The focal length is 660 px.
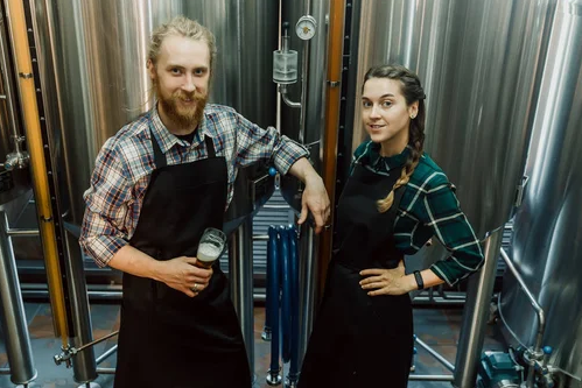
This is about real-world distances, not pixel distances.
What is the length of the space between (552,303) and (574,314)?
103mm

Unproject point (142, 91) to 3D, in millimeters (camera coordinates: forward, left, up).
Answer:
(2006, 455, 316)

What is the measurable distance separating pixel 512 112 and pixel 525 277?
99 centimetres

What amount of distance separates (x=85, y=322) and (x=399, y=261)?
1360 mm

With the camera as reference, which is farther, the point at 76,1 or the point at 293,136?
the point at 293,136

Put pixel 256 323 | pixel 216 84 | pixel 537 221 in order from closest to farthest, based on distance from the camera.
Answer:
pixel 216 84 < pixel 537 221 < pixel 256 323

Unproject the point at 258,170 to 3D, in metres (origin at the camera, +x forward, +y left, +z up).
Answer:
(2.29, 0.11, 0.08)

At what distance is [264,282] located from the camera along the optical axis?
365 centimetres

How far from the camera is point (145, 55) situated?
1.95 m

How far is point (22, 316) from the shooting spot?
2754mm

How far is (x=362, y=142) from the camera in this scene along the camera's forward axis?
204cm

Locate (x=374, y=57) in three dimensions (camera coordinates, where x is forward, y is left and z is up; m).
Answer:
(1.94, -0.25, 0.40)

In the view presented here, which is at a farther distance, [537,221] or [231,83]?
[537,221]

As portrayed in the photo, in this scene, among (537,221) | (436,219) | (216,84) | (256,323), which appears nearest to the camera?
(436,219)

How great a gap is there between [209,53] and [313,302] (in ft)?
3.52

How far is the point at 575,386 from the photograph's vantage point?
2.65 meters

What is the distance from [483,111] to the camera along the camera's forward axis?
203cm

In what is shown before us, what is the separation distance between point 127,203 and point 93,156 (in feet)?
1.33

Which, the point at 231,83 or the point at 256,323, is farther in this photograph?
the point at 256,323

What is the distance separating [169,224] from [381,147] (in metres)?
0.63

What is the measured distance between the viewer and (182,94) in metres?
1.74

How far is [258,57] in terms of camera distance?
2.18 metres

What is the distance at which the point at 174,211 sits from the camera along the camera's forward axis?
5.94ft
